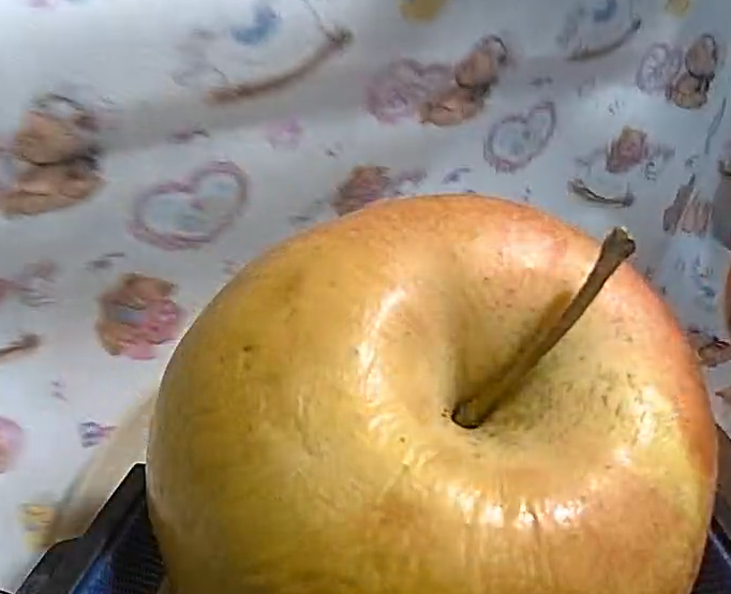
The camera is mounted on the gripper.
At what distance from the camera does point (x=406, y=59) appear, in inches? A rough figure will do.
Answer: 7
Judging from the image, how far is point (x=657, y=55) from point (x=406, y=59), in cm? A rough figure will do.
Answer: 13
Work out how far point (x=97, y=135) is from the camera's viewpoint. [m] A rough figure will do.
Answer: 0.15
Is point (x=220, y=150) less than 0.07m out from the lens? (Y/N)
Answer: N.
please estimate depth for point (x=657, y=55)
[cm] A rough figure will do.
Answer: 25
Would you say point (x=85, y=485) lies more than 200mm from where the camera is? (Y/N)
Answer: N.
